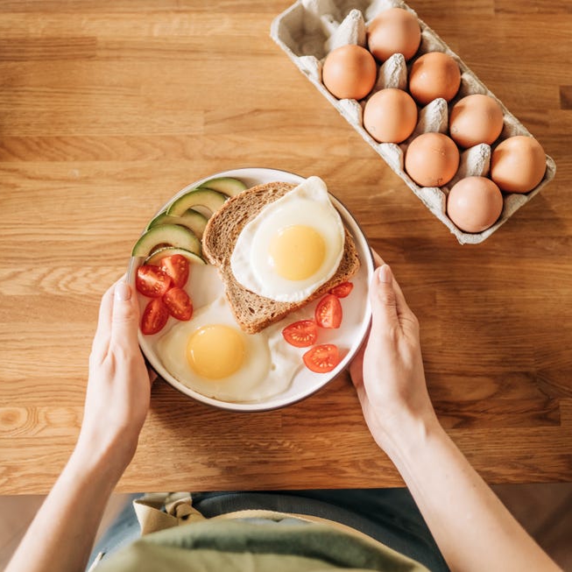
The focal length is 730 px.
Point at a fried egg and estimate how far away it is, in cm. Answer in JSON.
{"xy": [226, 356], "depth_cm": 59.6}
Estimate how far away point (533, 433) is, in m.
0.646
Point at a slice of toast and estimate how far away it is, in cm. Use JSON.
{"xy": [226, 240], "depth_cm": 61.9}
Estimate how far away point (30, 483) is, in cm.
62.4
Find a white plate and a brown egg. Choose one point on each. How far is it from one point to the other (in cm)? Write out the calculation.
White plate: at (335, 336), depth ≈ 62.0 cm
Brown egg: at (518, 164), depth ≈ 59.6 cm
Offset across the image ≈ 20.6 cm
Depth offset = 62.0 - 59.6 = 2.4 cm
Straight-line distance = √(offset across the image² + depth offset²) = √(20.6² + 2.4²) = 20.7 cm
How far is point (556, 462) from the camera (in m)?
0.644
